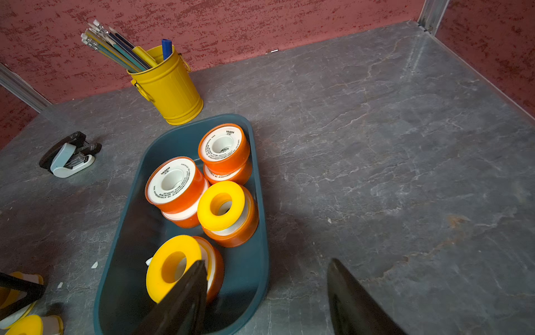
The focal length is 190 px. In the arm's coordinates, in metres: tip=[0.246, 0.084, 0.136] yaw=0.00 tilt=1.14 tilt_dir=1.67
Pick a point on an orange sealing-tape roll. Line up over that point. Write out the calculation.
Orange sealing-tape roll: pixel (223, 145)
Where the gripper would land: (292, 297)
Error right in the picture ≈ -0.083 m
Error up in the picture ≈ 0.175 m
Picture right, in the arm's axes = (cos(yaw), sin(yaw)) = (cos(0.00), sin(0.00)) = (1.000, 0.000)
Picture up, in the arm's axes = (-sin(yaw), cos(yaw)) = (0.000, 1.000)
Move = error right × picture right + error up × picture up = -0.083 × (1.000, 0.000) + 0.175 × (0.000, 1.000) = (-0.083, 0.175) m
New position = tip + move = (0.246, 0.084) + (-0.083, 0.175) = (0.163, 0.259) m
Length of the move = √((-0.083)² + 0.175²) = 0.194 m
Lined up already (within 0.02 m)? 0.194 ≥ 0.02, so no
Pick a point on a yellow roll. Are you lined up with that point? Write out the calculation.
Yellow roll: pixel (177, 255)
Where the gripper would land: (292, 297)
Error right in the picture ≈ -0.114 m
Error up in the picture ≈ 0.033 m
Picture right, in the arm's axes = (cos(yaw), sin(yaw)) = (cos(0.00), sin(0.00)) = (1.000, 0.000)
Picture up, in the arm's axes = (-sin(yaw), cos(yaw)) = (0.000, 1.000)
Move = error right × picture right + error up × picture up = -0.114 × (1.000, 0.000) + 0.033 × (0.000, 1.000) = (-0.114, 0.033) m
New position = tip + move = (0.246, 0.084) + (-0.114, 0.033) = (0.132, 0.117) m
Length of the move = √((-0.114)² + 0.033²) = 0.119 m
Lined up (within 0.02 m)? 0.119 ≥ 0.02, so no
